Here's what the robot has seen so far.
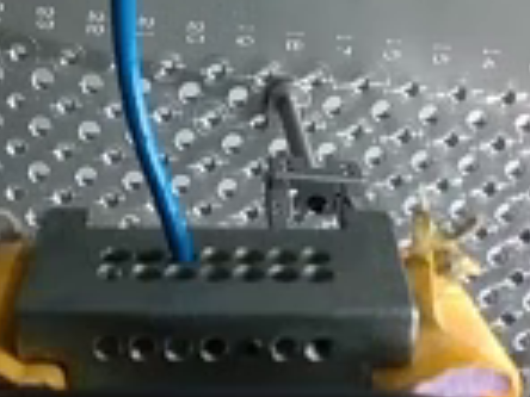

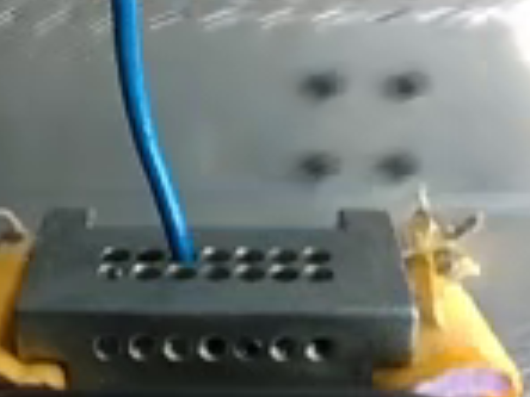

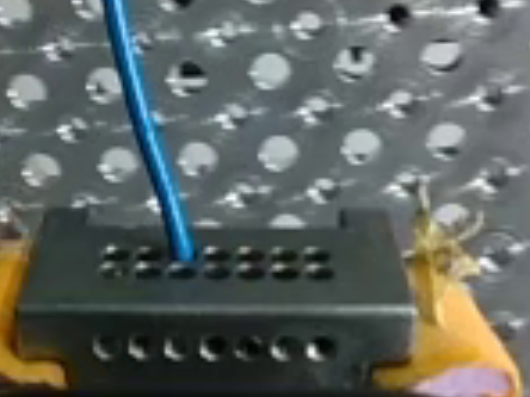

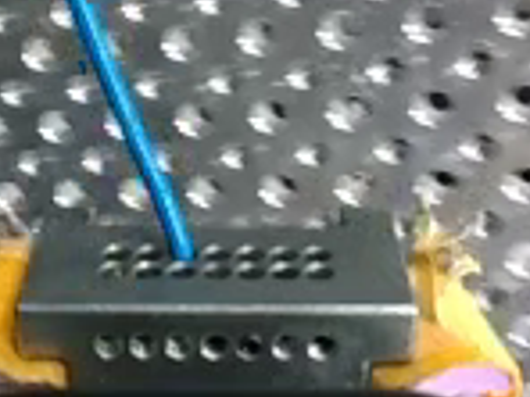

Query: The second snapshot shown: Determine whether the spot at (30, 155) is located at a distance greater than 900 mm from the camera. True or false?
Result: false
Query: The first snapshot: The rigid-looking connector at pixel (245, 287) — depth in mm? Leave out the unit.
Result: 121
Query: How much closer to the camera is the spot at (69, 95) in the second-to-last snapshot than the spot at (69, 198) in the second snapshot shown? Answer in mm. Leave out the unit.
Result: 142
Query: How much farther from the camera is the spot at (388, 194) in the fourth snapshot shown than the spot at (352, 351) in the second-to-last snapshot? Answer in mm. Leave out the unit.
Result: 145
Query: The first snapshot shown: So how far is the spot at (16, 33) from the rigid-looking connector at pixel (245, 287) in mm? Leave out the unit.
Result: 328
